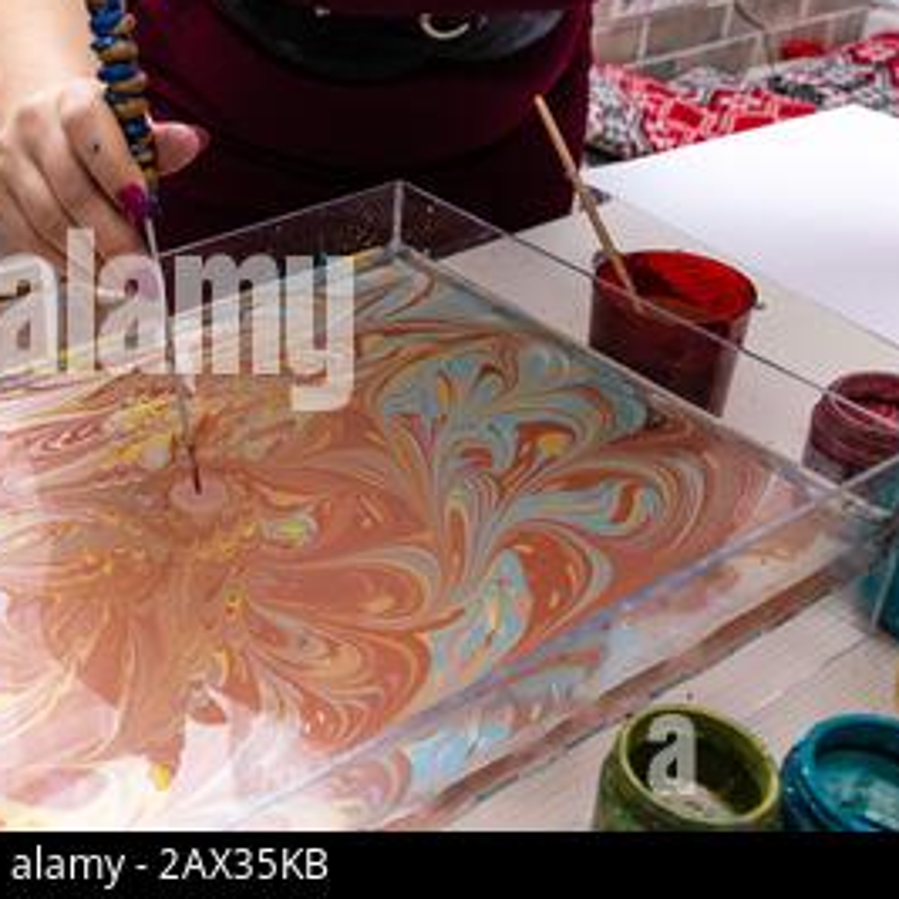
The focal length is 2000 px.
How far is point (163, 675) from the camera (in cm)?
87.1
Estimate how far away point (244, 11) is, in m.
1.150
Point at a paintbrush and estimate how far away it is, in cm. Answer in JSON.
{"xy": [143, 156], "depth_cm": 94.6}
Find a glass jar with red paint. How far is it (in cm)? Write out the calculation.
Location: (675, 321)
Opposite edges: (597, 277), (739, 358)
Apparent size = √((739 - 597)² + (358 - 277)²) = 163 px
Real size ≈ 8.3 cm
Distance from the camera = focal length · real size / apparent size = 2000 · 8.3 / 163 = 101.8 cm
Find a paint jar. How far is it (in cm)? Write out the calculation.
Location: (688, 776)
Opposite edges: (601, 776), (779, 779)
Apparent size = √((779 - 601)² + (779 - 776)²) = 178 px
Real size ≈ 6.9 cm
Distance from the camera = focal length · real size / apparent size = 2000 · 6.9 / 178 = 77.5 cm
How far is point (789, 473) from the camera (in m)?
0.943
